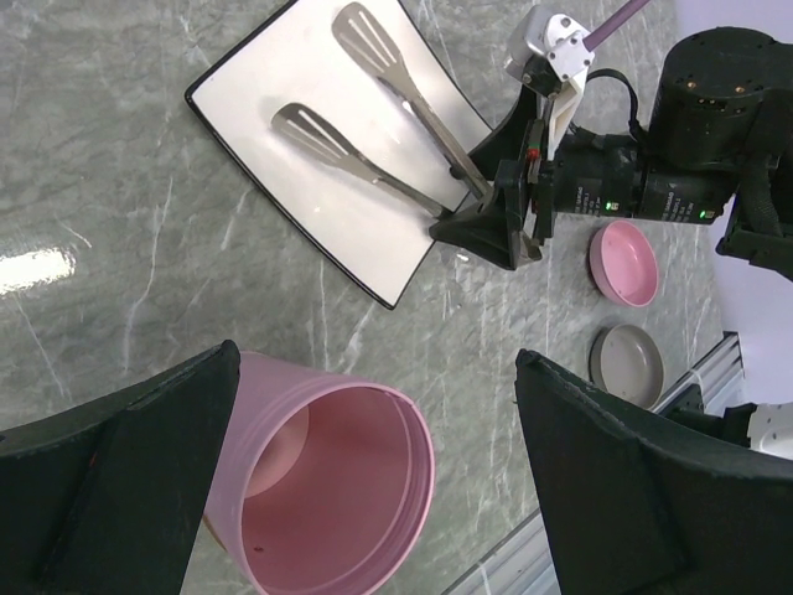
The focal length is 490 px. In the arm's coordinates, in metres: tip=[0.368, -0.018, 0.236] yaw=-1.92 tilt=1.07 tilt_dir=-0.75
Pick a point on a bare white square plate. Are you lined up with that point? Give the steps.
Bare white square plate: at (290, 61)
Spot straight below the gripper: (198, 341)
Offset right in the image ≈ 0.052 m
Offset up in the image ≈ 0.208 m
Image right, in the arm's axes = (cos(yaw), sin(yaw)) = (cos(-1.92), sin(-1.92)) = (-0.342, -0.940)
Image up, in the arm's axes = (-sin(yaw), cos(yaw)) = (0.940, -0.342)
Move = offset right × image right + offset up × image up = 0.052 × (-0.342, -0.940) + 0.208 × (0.940, -0.342) = (0.178, -0.120) m
Goal = tip + move = (0.368, -0.018) + (0.178, -0.120) = (0.546, -0.138) m
Distance to move = √(0.178² + (-0.120)²) = 0.215 m
Lined up (within 0.02 m)? 0.215 ≥ 0.02, so no
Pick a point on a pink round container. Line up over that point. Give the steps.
Pink round container: at (317, 502)
Spot straight below the gripper: (198, 341)
Offset right in the image ≈ 0.061 m
Offset up in the image ≈ -0.101 m
Image right, in the arm's axes = (cos(yaw), sin(yaw)) = (cos(-1.92), sin(-1.92)) = (-0.342, -0.940)
Image up, in the arm's axes = (-sin(yaw), cos(yaw)) = (0.940, -0.342)
Move = offset right × image right + offset up × image up = 0.061 × (-0.342, -0.940) + (-0.101) × (0.940, -0.342) = (-0.116, -0.023) m
Goal = tip + move = (0.368, -0.018) + (-0.116, -0.023) = (0.252, -0.041) m
Distance to move = √((-0.116)² + (-0.023)²) = 0.118 m
Lined up to begin with (within 0.02 m)? 0.118 ≥ 0.02, so no
